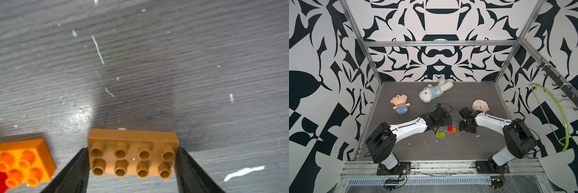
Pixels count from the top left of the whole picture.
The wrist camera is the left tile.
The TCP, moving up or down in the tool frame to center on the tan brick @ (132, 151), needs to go 0.9 cm up.
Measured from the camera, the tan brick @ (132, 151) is 8.7 cm away.
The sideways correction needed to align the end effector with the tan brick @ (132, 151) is 0.3 cm to the left.
